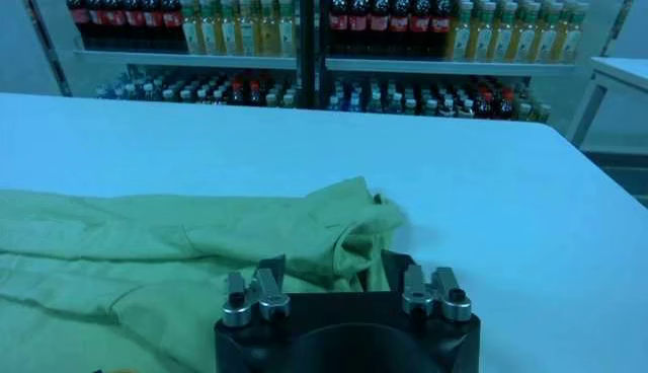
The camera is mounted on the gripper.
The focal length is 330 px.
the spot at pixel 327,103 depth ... 1.3 m
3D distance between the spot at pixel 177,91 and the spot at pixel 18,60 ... 1.4 m
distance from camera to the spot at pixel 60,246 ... 0.3 m
